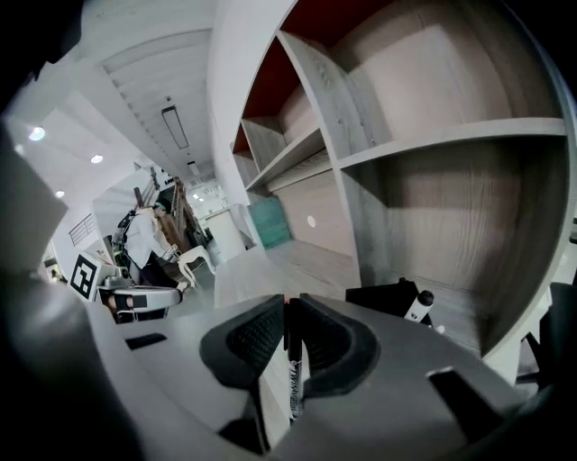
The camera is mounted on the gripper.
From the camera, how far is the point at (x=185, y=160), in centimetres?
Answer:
about 286.0 centimetres
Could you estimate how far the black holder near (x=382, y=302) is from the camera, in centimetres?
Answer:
about 13.8 centimetres
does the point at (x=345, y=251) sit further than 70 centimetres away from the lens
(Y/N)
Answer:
N
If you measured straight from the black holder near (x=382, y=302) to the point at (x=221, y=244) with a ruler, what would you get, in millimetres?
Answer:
about 1623 millimetres
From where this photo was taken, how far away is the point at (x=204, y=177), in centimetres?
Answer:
about 346.4 centimetres
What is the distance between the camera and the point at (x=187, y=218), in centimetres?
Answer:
about 304.6 centimetres
